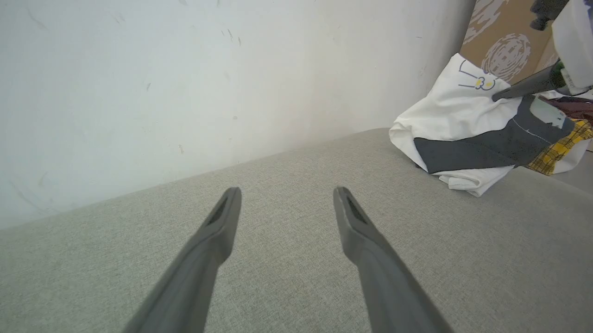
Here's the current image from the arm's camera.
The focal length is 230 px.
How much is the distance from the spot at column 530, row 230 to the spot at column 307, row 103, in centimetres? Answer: Straight line: 49.0 cm.
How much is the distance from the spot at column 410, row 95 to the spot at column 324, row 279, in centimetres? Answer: Straight line: 88.2 cm.
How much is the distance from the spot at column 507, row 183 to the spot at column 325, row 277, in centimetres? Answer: Straight line: 34.5 cm.
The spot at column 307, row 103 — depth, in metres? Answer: Approximately 0.609 m.
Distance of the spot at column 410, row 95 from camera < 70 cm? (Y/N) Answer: N
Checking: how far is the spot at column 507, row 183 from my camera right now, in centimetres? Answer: 34.1 cm.
